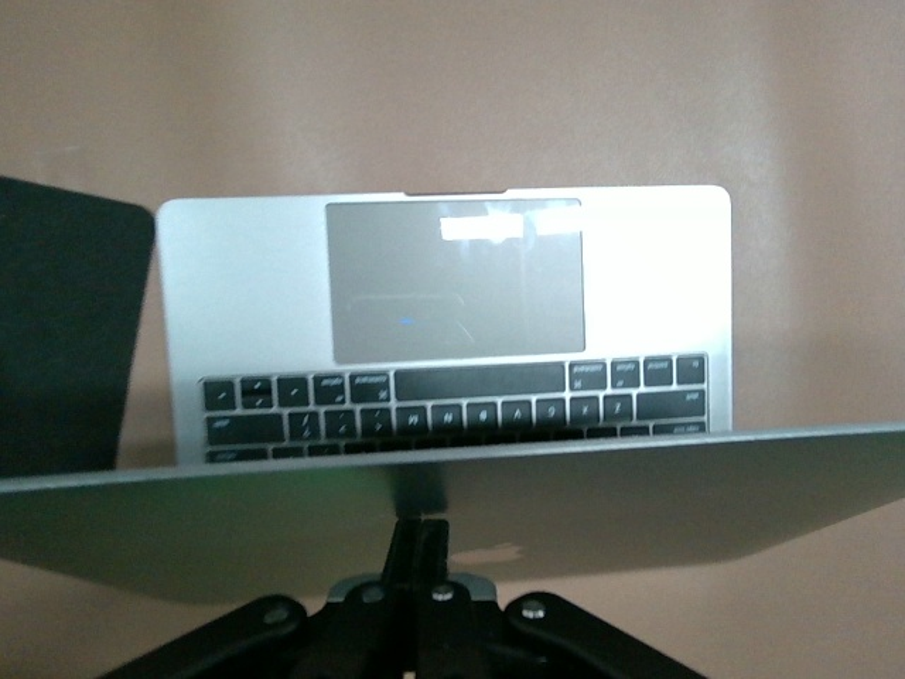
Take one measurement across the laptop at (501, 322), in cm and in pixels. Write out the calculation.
True size ≈ 30.3 cm
Endpoints: (167, 331), (729, 316)
Size in pixels = √((729 − 167)² + (331 − 316)²) = 562 px
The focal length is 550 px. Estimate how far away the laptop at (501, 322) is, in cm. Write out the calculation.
Distance from the camera = focal length × true size / size in pixels = 550 × 30.3 / 562 = 29.7 cm
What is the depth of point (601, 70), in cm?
29.6
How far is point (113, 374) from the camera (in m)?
0.284
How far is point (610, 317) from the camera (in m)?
0.300
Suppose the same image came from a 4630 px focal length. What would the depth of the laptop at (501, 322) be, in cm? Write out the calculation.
Distance from the camera = focal length × true size / size in pixels = 4630 × 30.3 / 562 = 249.6 cm
